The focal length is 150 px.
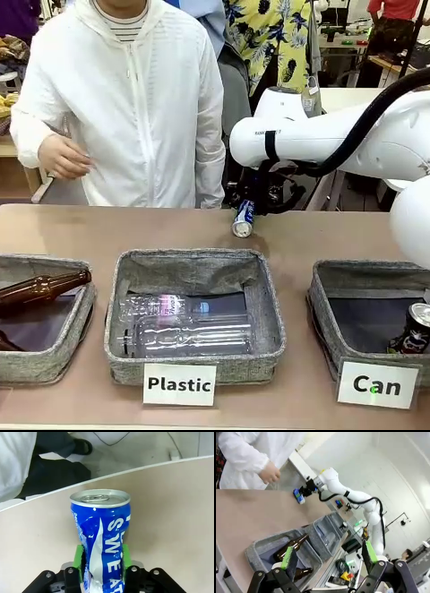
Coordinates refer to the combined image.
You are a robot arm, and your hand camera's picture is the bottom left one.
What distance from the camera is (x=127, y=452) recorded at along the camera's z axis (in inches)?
40.24

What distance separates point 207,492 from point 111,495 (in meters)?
0.11

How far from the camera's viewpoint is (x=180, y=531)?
0.16m

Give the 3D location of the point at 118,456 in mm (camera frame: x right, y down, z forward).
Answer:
(88, -414, 1044)

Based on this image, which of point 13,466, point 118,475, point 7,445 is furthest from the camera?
point 13,466

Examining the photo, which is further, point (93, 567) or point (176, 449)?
point (176, 449)

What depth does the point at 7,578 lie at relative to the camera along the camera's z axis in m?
0.24

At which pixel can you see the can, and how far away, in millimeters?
[101, 538], 112 millimeters

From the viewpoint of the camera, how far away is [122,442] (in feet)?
3.28

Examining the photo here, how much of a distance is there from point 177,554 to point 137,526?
6.7 centimetres

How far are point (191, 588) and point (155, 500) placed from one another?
0.16 m

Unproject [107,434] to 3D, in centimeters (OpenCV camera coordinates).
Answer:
(0.5, -57.8, 99.3)

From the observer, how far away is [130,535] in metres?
0.17

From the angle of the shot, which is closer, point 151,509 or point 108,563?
point 108,563

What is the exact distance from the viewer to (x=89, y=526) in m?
0.11

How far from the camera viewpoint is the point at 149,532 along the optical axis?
16.3cm

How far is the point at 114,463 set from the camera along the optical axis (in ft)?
3.49

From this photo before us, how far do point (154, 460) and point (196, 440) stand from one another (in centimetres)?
41.8
